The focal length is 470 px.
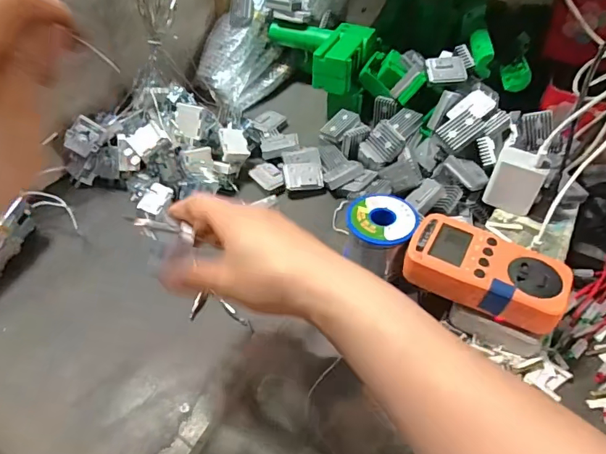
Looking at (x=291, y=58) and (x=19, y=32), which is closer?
(x=19, y=32)

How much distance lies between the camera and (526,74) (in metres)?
0.54

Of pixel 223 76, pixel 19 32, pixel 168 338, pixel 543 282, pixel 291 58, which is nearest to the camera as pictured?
pixel 19 32

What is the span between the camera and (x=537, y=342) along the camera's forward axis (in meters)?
0.38

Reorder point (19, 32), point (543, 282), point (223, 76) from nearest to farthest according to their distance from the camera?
point (19, 32) → point (543, 282) → point (223, 76)

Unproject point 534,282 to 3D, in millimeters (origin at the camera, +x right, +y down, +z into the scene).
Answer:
(186, 44, 373)

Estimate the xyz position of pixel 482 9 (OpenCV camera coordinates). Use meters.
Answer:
(0.231, -0.279, 0.597)

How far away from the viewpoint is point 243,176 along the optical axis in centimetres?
56.1

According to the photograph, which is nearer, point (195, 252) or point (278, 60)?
point (195, 252)

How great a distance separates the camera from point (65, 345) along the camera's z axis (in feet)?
1.31

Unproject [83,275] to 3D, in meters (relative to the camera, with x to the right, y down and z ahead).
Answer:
(-0.212, 0.047, 0.451)

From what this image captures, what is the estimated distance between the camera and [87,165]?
54.1 centimetres

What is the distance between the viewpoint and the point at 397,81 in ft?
1.98

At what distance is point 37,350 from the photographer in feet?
1.29

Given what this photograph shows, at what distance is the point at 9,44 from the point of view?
184 millimetres

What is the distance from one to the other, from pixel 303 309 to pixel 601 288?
345 millimetres

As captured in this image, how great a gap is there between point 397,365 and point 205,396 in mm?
218

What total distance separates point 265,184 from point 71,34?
1.126 feet

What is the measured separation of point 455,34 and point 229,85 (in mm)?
321

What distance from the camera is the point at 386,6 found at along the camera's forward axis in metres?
0.68

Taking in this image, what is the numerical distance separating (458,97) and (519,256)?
8.71 inches

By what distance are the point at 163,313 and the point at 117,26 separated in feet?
1.22

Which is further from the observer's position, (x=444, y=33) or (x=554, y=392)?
(x=444, y=33)
